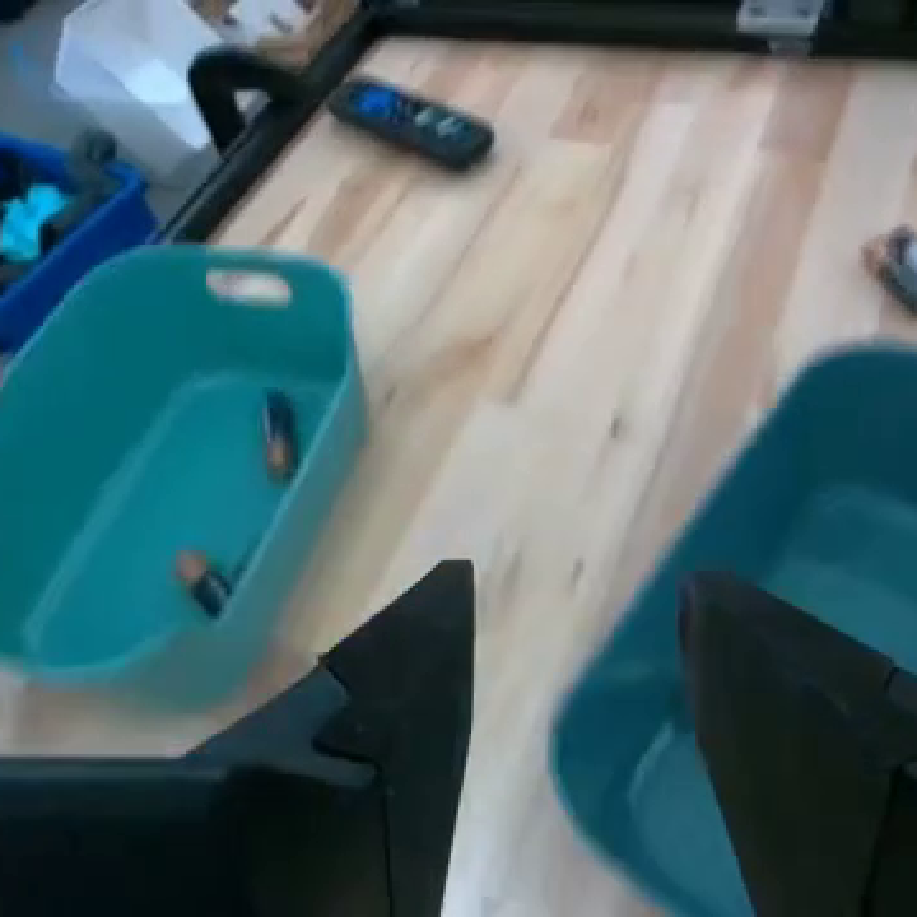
Q: Should someone push the black-and-copper battery near (908, 266) leftward, as the camera sees it, to bring it within the gripper's reach?
A: Yes.
Q: With columns numbered from the right edge, is the column shift that would bring the teal bin near (103, 475) to the centre negative or positive?
A: Negative.
Q: In the camera image, which side of the black-and-copper battery near (908, 266), right or left, is the one nearer the gripper?
A: Left.
